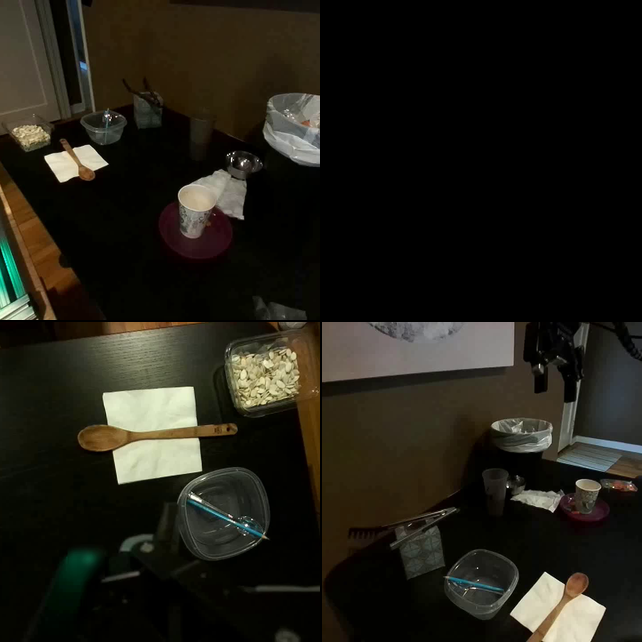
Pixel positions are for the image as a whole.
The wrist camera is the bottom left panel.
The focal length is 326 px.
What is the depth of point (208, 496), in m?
0.641
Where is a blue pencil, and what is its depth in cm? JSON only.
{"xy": [222, 516], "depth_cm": 62.9}
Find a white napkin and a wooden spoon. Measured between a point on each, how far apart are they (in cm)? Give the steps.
White napkin: pixel (159, 462), depth: about 61.8 cm
Wooden spoon: pixel (165, 433), depth: about 61.7 cm
Offset across the image: about 5.5 cm
Depth offset = 61.8 - 61.7 = 0.1 cm
Straight-line distance = sqrt(offset across the image^2 + depth offset^2) = sqrt(5.5^2 + 0.1^2) = 5.5 cm
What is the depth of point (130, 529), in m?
0.611
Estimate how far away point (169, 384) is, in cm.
61.5
